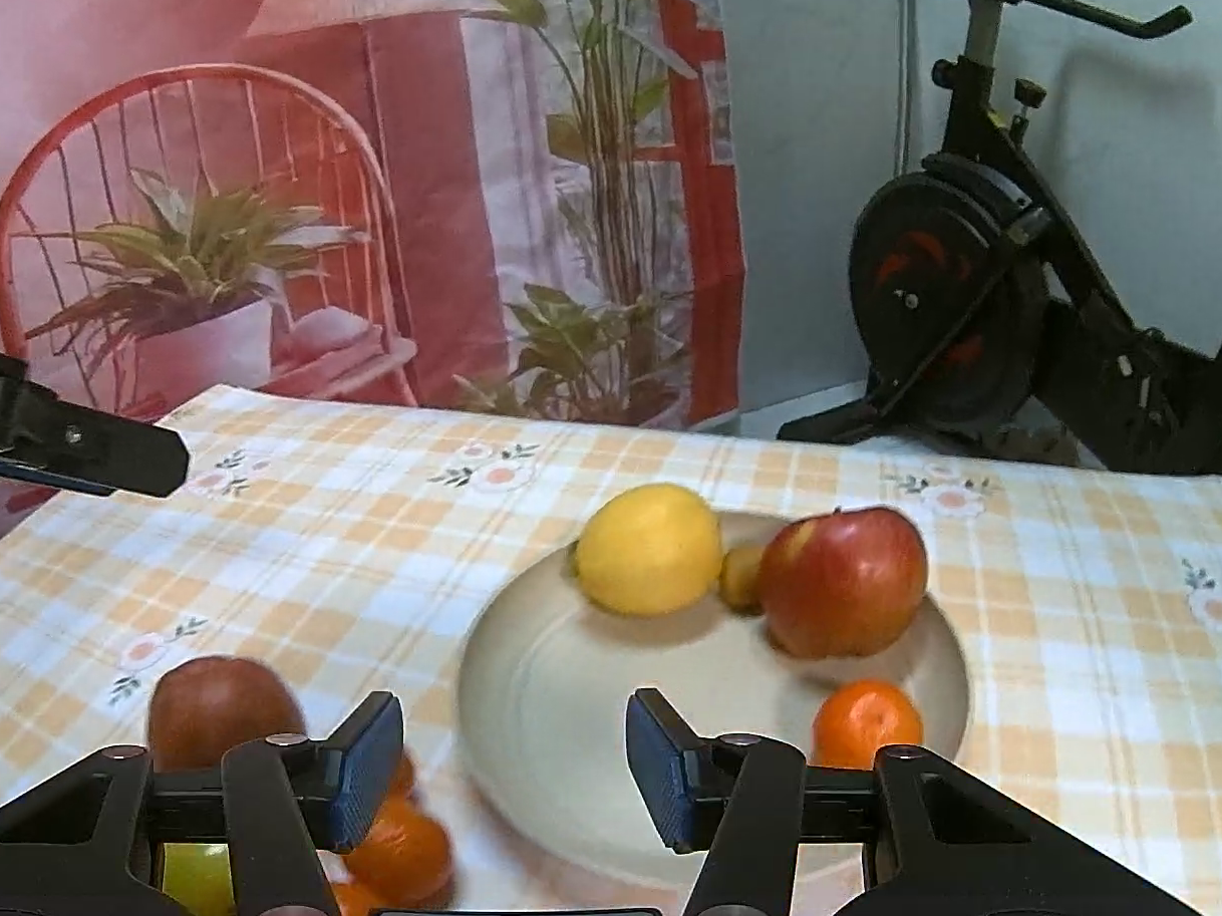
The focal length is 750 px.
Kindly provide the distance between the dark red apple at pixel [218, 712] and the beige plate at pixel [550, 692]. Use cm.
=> 12.9 cm
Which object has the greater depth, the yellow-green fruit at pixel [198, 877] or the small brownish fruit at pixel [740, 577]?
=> the small brownish fruit
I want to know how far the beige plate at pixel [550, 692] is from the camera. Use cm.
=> 29.5 cm
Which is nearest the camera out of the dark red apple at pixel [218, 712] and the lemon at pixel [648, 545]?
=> the dark red apple
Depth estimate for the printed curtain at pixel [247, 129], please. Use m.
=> 0.602 m
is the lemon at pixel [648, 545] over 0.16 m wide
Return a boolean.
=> false
